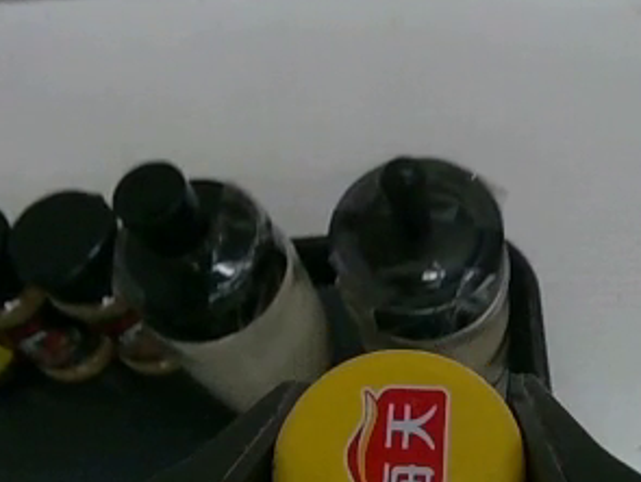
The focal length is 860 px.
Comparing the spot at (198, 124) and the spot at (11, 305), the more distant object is the spot at (198, 124).
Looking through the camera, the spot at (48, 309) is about 14.4 in away.
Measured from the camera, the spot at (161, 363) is 15.7 in away.
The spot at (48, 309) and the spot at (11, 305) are 0.8 in apart.
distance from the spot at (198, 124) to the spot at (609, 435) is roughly 10.5 in
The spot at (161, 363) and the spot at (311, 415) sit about 11.6 in from each other.
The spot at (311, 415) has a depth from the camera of 4.5 in.
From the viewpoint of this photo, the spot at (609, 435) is 13.9 in away.
